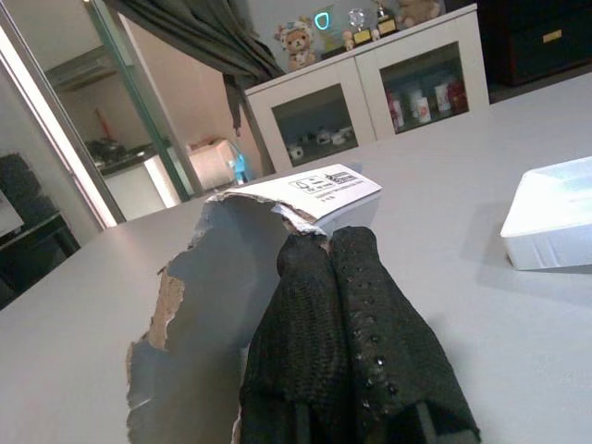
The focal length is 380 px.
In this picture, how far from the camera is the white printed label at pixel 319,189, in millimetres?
approximately 127 millimetres
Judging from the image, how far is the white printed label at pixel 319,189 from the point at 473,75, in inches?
approximately 46.5 inches
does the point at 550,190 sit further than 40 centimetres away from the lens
no
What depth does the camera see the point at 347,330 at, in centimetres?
approximately 6.4 centimetres
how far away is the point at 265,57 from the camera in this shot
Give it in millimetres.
approximately 1430 millimetres
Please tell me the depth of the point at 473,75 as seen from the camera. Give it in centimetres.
approximately 110.4 centimetres
